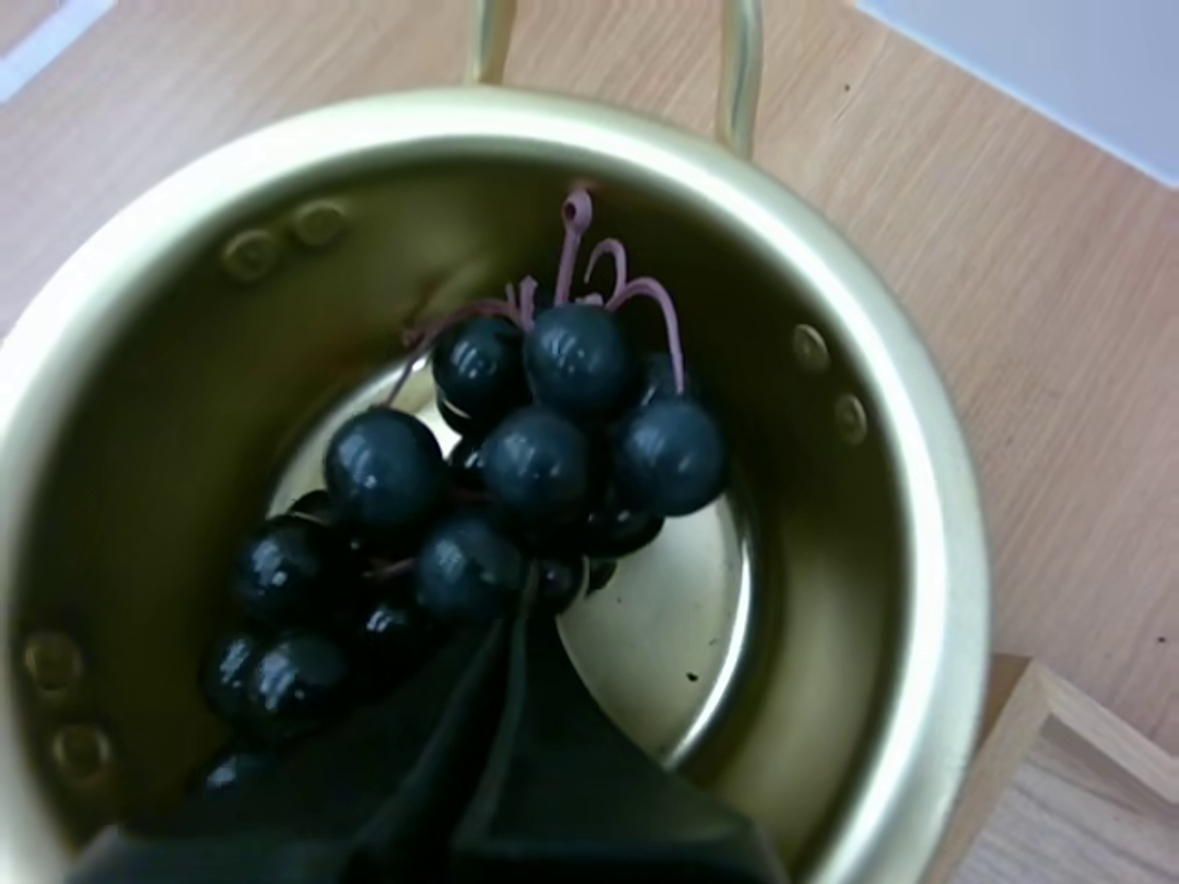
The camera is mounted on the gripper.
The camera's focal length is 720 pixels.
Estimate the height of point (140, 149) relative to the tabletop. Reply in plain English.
It's 0.0 centimetres up.

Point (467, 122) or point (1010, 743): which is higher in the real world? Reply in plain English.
It's point (467, 122).

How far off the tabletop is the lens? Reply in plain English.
The camera is at 18.2 centimetres.

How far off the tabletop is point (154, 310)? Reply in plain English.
Its height is 6.4 centimetres.

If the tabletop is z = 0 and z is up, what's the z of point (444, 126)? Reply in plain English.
It's 7.2 centimetres up.

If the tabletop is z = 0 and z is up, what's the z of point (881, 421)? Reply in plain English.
Its height is 6.8 centimetres.

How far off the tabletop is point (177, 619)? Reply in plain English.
It's 2.9 centimetres up.

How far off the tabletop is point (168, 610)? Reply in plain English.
It's 3.2 centimetres up.

